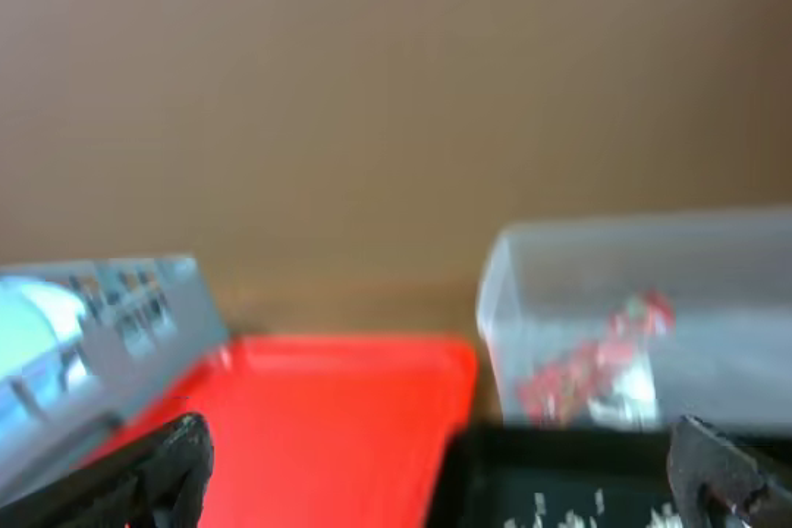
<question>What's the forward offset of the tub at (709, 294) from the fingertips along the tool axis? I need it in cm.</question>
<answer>31.1 cm</answer>
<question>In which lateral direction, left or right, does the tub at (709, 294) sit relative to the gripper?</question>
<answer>Right</answer>
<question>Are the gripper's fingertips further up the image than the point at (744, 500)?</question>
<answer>Yes</answer>
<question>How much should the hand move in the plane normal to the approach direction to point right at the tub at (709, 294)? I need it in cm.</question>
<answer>Right: 24.3 cm; down: 13.4 cm</answer>
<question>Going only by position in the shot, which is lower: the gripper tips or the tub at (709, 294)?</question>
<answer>The gripper tips</answer>
